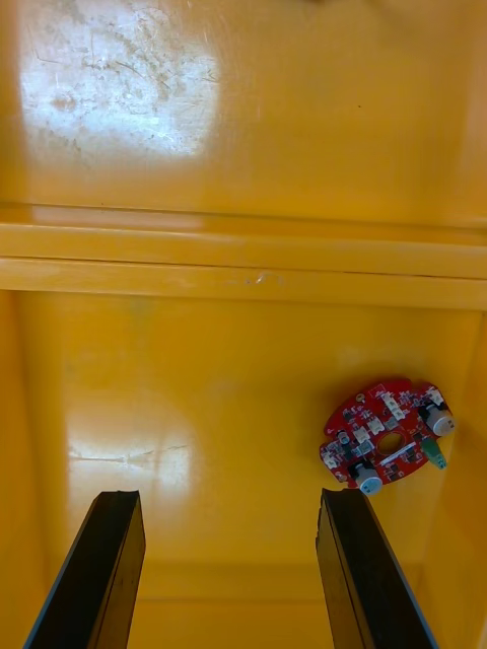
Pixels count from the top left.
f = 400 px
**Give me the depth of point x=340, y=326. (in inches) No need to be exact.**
10in

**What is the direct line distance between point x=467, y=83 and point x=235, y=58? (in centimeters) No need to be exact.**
13cm

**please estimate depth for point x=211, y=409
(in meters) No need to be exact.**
0.27m

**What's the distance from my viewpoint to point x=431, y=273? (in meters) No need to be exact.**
0.18m

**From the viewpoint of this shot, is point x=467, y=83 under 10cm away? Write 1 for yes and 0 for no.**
0

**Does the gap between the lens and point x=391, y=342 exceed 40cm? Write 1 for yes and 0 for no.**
0

